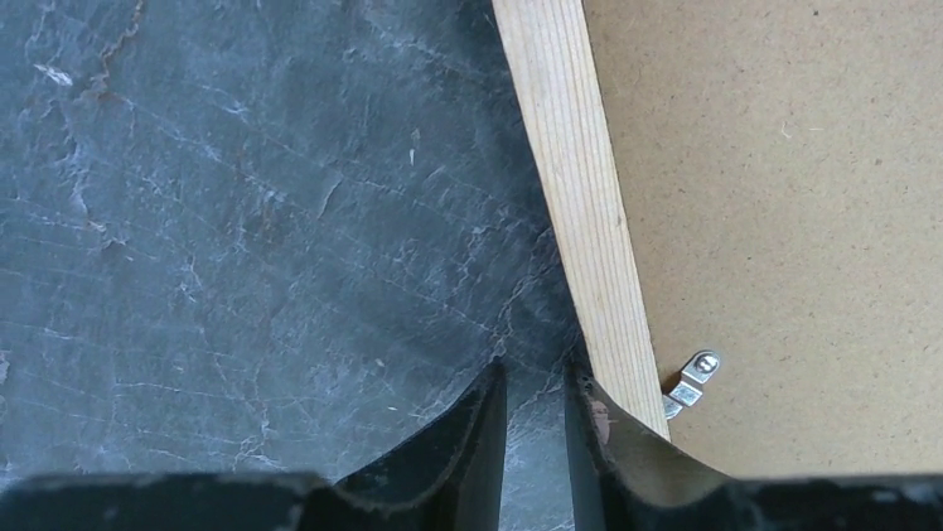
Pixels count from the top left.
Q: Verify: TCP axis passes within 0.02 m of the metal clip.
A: nope
